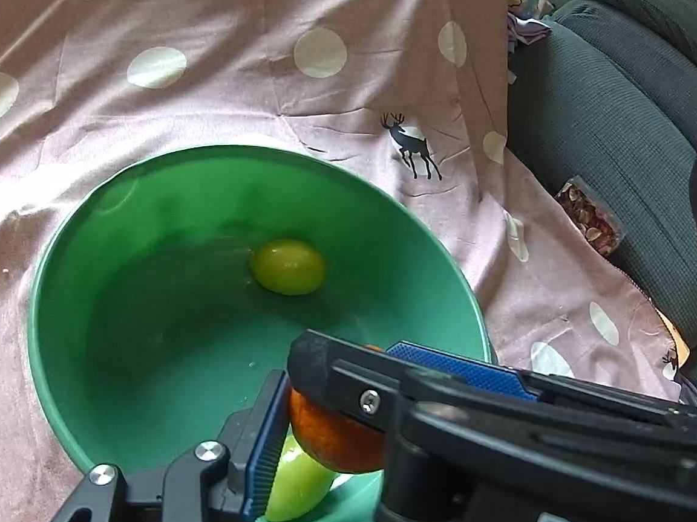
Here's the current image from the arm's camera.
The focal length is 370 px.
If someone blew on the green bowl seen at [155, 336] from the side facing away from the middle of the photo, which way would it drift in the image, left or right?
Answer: right
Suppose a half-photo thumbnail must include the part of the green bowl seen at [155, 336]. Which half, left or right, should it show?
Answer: left
